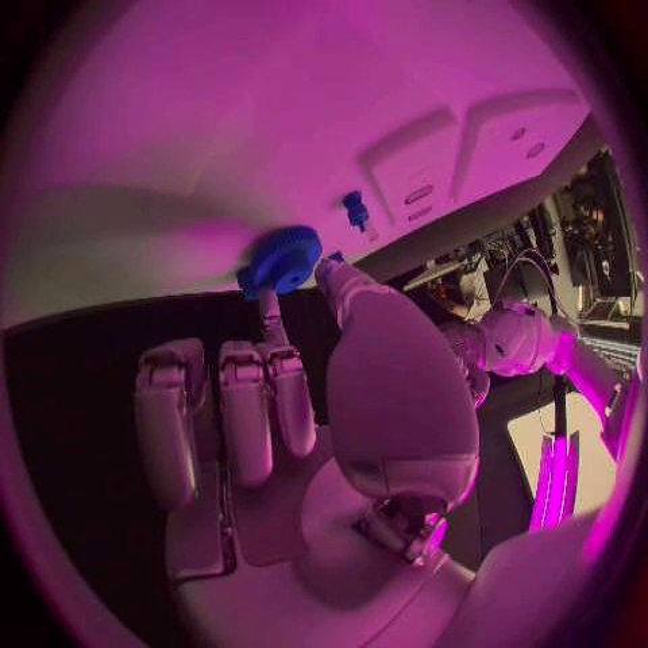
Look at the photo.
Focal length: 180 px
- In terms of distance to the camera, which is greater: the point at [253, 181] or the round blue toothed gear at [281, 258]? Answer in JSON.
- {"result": "round blue toothed gear at [281, 258]"}
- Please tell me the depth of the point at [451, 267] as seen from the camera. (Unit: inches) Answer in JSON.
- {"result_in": 48.7}
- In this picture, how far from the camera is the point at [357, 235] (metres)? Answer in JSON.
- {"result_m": 0.177}
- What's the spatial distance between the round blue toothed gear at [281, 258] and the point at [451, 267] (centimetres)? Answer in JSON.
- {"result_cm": 160.4}
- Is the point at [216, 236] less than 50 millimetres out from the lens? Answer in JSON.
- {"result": false}
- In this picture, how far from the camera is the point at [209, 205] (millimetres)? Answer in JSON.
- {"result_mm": 73}
